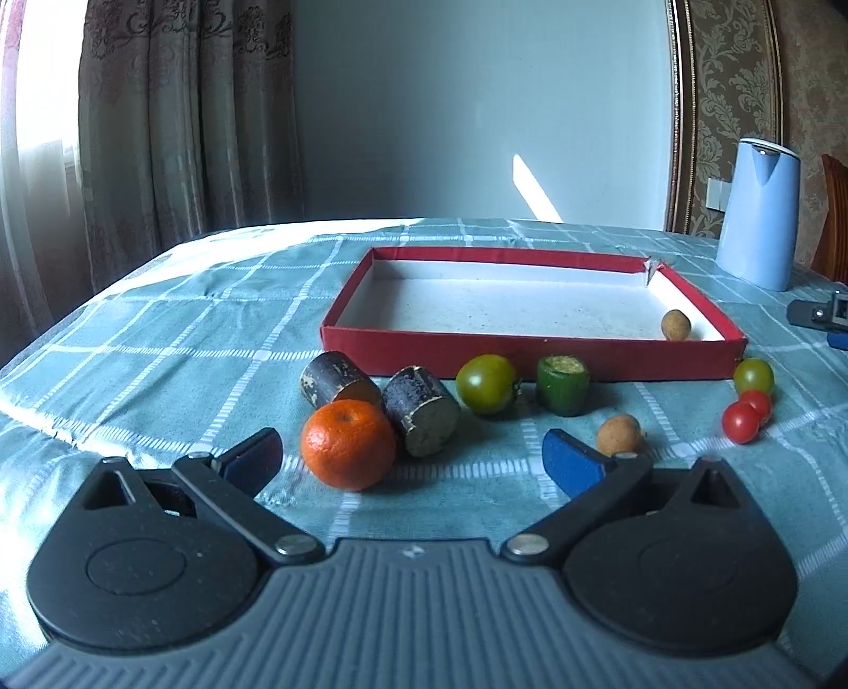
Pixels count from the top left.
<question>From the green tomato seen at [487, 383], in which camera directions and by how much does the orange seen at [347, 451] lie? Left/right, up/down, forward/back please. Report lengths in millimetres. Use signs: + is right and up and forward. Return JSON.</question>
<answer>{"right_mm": -67, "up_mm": -23, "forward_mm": -49}</answer>
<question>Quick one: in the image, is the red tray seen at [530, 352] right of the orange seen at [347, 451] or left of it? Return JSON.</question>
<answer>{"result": "right"}</answer>
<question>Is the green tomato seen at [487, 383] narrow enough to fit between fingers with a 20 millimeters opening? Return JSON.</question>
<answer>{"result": false}</answer>
